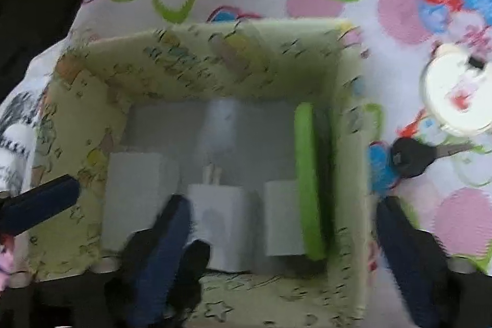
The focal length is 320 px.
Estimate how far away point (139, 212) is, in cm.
20.2
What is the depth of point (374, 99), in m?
0.248
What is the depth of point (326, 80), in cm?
20.3
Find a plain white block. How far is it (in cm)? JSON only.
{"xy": [283, 223], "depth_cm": 18.1}
